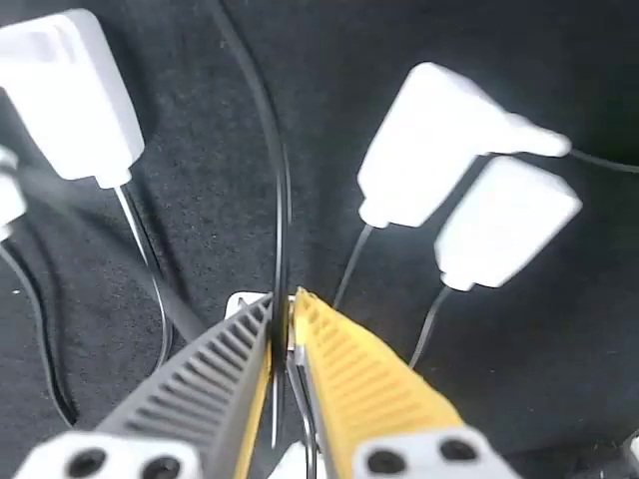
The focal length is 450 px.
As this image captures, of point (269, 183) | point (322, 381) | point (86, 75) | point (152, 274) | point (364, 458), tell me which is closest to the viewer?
point (364, 458)

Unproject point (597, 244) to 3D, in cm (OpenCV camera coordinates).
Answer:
(12.5, 0.2, 20.2)

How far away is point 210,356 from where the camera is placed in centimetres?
10.0

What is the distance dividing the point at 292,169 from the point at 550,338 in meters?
0.162

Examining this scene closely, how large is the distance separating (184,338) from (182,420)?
0.509ft

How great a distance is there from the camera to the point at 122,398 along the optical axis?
25.7cm

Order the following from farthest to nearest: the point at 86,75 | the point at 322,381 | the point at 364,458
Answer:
the point at 86,75
the point at 322,381
the point at 364,458

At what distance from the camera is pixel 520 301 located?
21.9cm

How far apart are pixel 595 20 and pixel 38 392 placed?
0.314m

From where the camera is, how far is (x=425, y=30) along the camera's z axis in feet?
0.497

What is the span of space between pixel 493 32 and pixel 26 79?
14.5 centimetres

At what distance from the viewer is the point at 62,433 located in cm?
27.4

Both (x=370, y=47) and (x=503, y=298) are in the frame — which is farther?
(x=503, y=298)

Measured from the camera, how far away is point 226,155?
17.5 cm

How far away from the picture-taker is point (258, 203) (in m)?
0.187

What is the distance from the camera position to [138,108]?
16.4 cm

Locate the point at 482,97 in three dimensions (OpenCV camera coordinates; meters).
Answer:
(0.054, -0.047, 0.148)

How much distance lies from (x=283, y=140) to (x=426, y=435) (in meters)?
0.123

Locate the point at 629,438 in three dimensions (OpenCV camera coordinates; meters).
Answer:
(0.195, 0.124, 0.281)

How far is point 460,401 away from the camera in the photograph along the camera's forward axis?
0.260 metres

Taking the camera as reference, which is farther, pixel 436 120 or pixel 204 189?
pixel 204 189

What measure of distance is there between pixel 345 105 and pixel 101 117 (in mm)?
83

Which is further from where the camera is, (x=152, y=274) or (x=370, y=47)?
(x=152, y=274)
